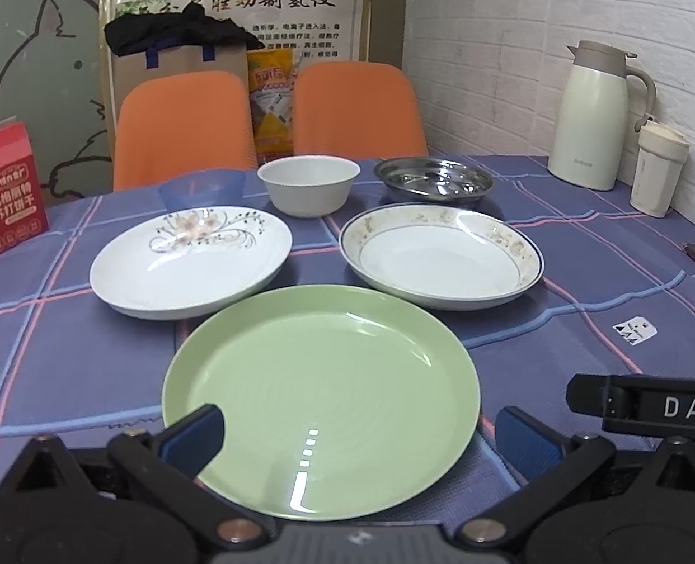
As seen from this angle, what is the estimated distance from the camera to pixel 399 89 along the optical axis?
1.07 metres

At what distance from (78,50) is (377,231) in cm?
144.2

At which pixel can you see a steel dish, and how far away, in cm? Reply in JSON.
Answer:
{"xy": [433, 177], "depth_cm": 49.9}

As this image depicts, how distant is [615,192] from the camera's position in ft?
2.01

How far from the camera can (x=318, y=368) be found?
0.851 ft

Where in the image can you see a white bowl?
(308, 182)

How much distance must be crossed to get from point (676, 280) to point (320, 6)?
55.20 inches

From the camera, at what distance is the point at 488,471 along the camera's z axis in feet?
0.63

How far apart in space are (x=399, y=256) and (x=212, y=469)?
9.82 inches

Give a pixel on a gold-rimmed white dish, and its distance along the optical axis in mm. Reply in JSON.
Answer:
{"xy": [440, 255], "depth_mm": 380}

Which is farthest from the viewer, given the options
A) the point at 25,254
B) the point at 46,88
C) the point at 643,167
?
the point at 46,88

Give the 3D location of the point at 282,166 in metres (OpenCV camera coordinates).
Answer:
(-0.080, -0.141, 0.492)

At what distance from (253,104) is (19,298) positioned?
1129 mm

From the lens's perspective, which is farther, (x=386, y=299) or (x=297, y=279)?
(x=297, y=279)

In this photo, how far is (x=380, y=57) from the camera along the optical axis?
141.8cm

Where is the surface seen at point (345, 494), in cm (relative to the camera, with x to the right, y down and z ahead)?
(-0.2, 10.2, 18.3)

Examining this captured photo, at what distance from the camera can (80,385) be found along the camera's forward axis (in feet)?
0.77

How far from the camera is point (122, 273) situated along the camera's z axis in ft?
1.09

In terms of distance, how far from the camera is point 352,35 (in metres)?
1.35

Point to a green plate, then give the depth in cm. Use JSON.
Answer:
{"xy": [320, 400], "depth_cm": 23.7}

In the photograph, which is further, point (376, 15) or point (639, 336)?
point (376, 15)

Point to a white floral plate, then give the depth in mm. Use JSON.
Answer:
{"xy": [191, 266], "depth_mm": 364}

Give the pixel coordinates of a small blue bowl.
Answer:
(202, 188)
